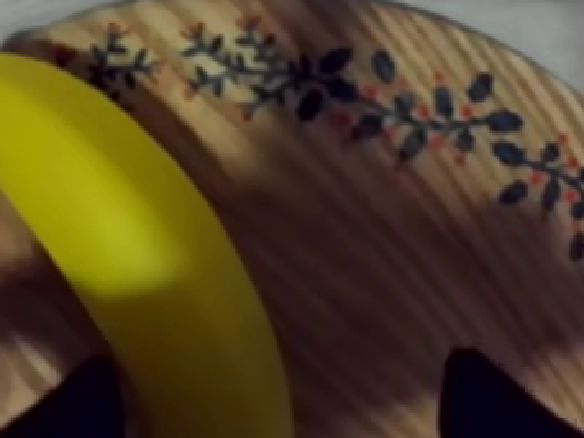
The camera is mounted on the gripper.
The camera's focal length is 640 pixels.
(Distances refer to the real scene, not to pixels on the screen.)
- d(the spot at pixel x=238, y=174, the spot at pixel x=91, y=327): 53 mm
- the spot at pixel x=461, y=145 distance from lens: 139 mm
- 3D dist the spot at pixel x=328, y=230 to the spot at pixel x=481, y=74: 49 mm
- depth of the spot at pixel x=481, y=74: 134 mm
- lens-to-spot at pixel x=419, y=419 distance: 155 mm
